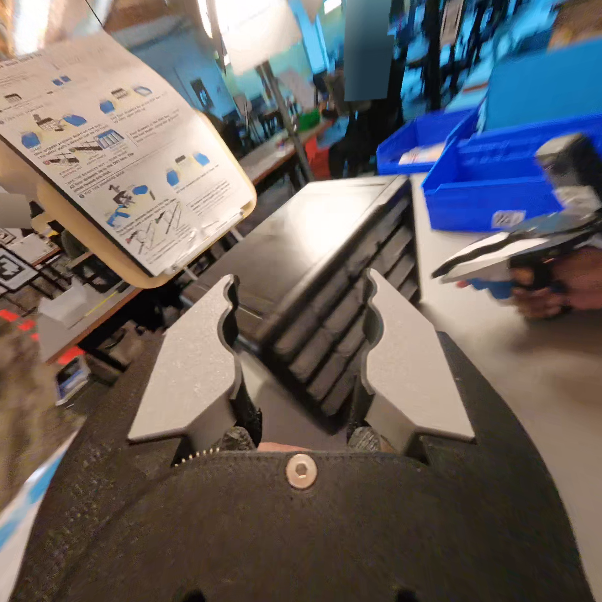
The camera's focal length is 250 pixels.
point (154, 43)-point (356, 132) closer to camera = point (356, 132)
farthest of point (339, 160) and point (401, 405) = point (339, 160)
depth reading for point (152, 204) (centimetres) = 47.7
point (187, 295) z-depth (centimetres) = 28.9
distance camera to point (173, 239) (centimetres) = 50.6
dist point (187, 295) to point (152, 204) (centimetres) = 29.7
